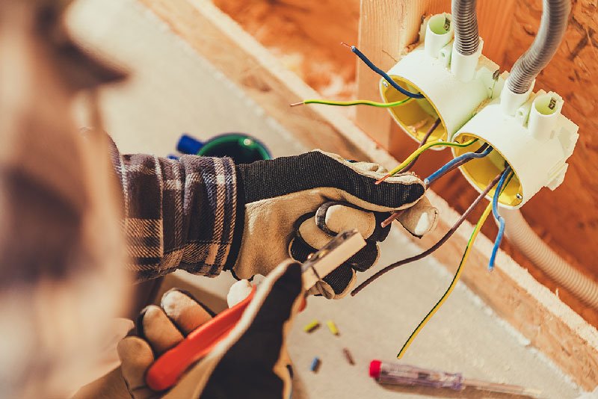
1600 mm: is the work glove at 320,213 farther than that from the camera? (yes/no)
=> no
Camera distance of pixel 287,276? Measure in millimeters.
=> 610 mm
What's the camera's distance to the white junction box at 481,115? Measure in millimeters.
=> 673 mm
